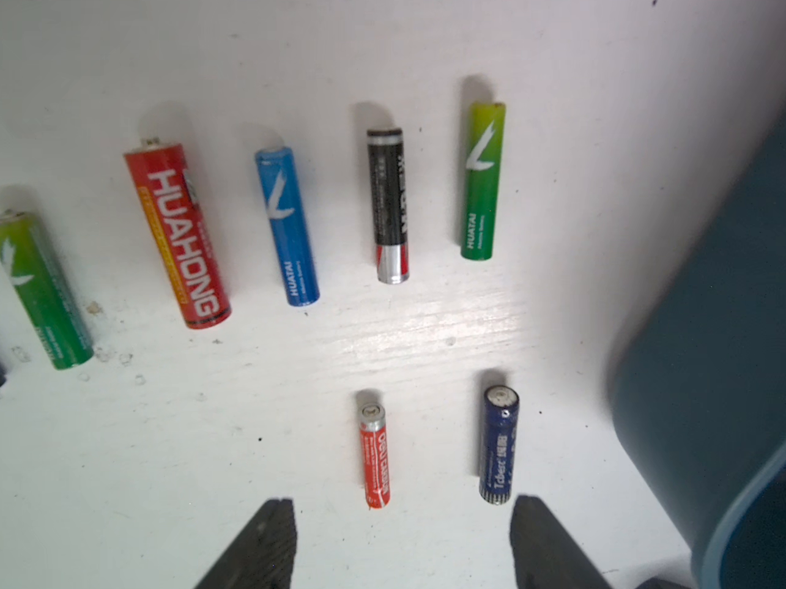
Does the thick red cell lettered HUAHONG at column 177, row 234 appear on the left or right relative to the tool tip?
Left.
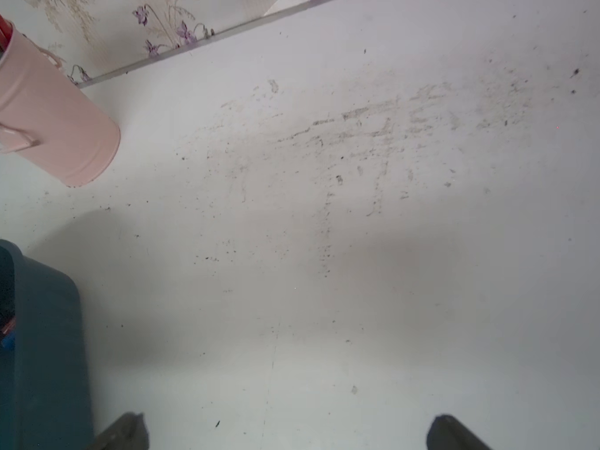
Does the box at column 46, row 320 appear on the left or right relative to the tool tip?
Left.
